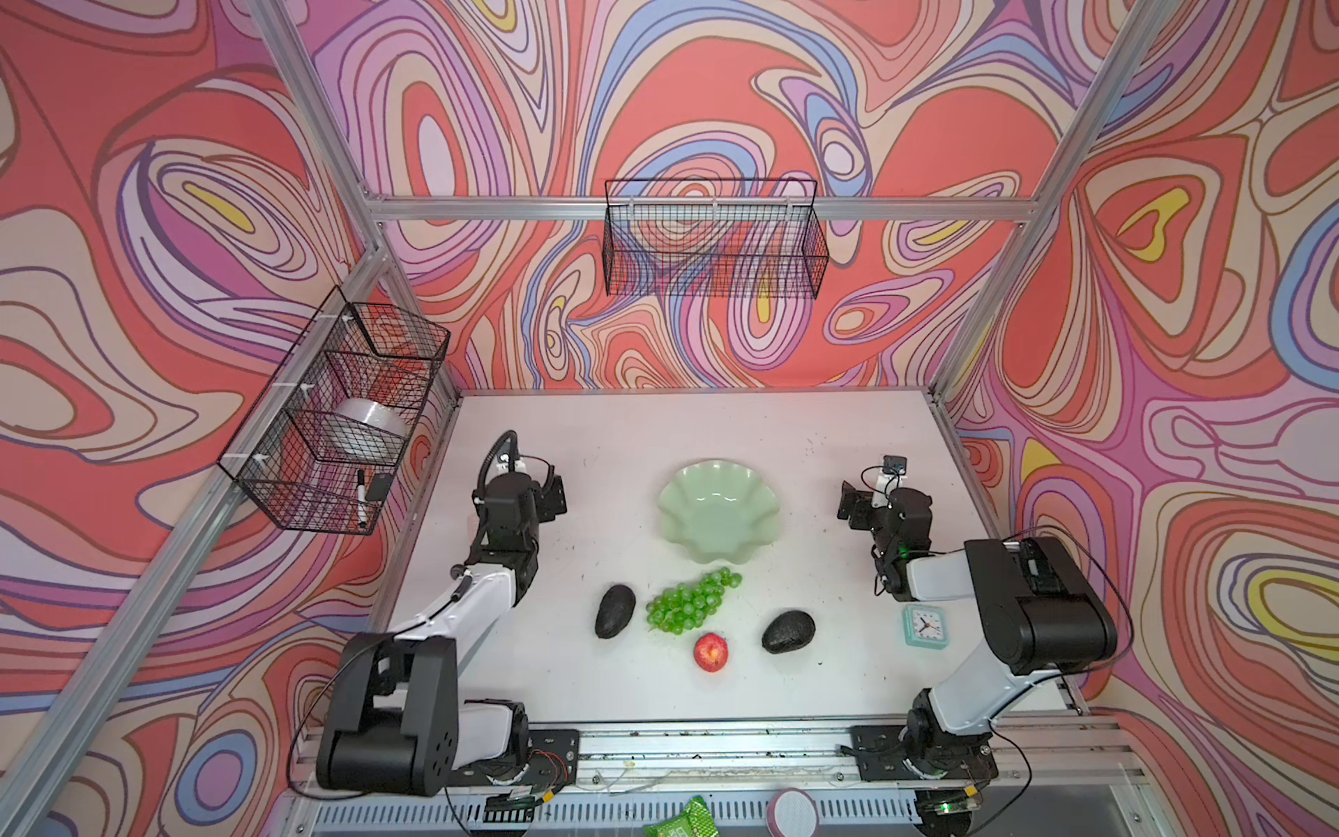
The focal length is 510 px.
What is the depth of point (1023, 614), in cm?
48.3
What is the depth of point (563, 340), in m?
1.169
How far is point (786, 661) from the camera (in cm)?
83.8
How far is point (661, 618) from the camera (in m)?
0.844
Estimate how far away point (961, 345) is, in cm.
116.6
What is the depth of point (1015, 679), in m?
0.508
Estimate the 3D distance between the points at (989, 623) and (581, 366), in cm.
96.0
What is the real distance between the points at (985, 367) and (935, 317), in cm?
15.4
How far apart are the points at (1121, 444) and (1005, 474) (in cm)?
28.4
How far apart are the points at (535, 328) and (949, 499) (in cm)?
95.6
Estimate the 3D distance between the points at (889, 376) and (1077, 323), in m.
0.440
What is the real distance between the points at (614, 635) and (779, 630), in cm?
26.8
